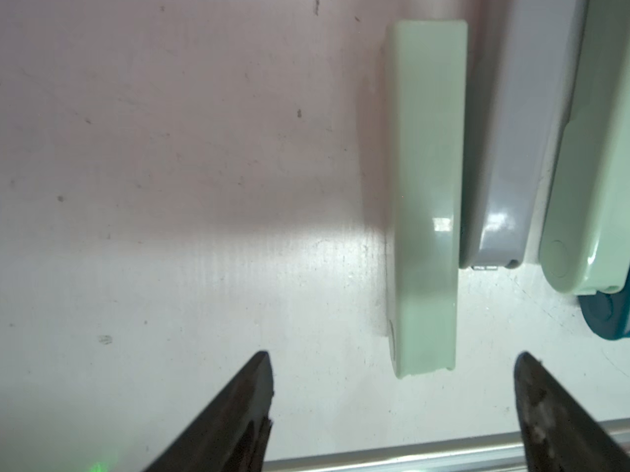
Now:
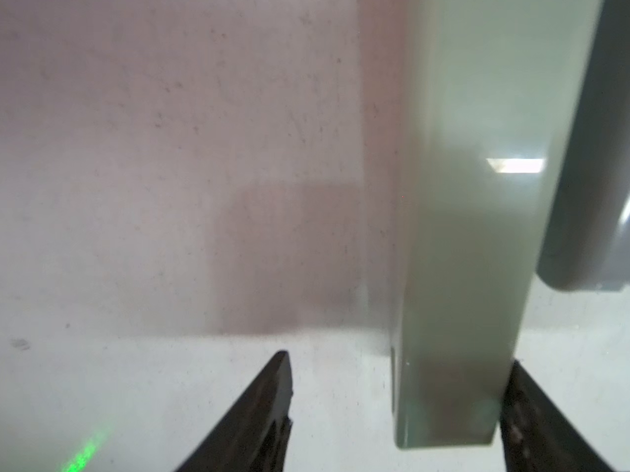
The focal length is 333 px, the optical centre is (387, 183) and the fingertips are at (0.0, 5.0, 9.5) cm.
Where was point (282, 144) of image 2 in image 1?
[311, 194]
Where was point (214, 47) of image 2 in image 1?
[279, 142]
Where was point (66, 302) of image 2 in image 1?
[150, 303]
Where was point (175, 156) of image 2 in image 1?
[246, 201]
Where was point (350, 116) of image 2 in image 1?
[350, 178]
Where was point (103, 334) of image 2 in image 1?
[170, 328]
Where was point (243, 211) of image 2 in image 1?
[283, 235]
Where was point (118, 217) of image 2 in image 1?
[202, 240]
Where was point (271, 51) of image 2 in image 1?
[309, 145]
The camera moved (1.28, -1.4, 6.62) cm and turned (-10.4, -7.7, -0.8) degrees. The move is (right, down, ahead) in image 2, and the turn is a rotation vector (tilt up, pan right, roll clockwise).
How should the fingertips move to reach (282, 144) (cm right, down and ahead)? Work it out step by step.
In image 1: (311, 194)
Lens distortion: small
Corrected for the turn = (311, 194) rotated by (10.4, 7.7, 0.8) degrees = (357, 133)
Parallax in x = 357 - 282 = 75 px
Pixels from centre = 357 - 387 = -30 px
Depth = (focal length · move right - pixels from centre · move ahead) / parallax = (333 · 1.28 - (-30) · 6.62) / 75 = (426.24 - (-198.6)) / 75 = 624.84 / 75 = 8.3 cm
Right of the camera = (x - centre x) · depth / focal length = (282 - 387) · 8.3 / 333 = -2.6 cm
Down from the camera = (y - centre y) · depth / focal length = (144 - 183) · 8.3 / 333 = -1.0 cm
Offset = (right, down, depth) - fingertips = (-2.6, -1.0, 8.3) - (0.0, 5.0, 9.5) = (-2.6, -6.0, -1.2) cm
Would the fingertips close on that exact spot? no
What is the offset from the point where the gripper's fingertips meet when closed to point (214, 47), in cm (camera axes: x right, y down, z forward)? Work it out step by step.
In image 1: (279, 142)
Lens distortion: small
Corrected for the turn = (279, 142) rotated by (10.4, 7.7, 0.8) degrees = (325, 80)
Parallax in x = 325 - 214 = 111 px
Pixels from centre = 325 - 387 = -62 px
Depth = (focal length · move right - pixels from centre · move ahead) / parallax = (333 · 1.28 - (-62) · 6.62) / 111 = (426.24 - (-410.44)) / 111 = 836.68 / 111 = 7.5 cm
Right of the camera ≈ -3.9 cm
Down from the camera ≈ -2.9 cm
Offset = (right, down, depth) - fingertips = (-3.9, -2.9, 7.5) - (0.0, 5.0, 9.5) = (-3.9, -7.9, -2.0) cm
Would the fingertips close on that exact spot? no
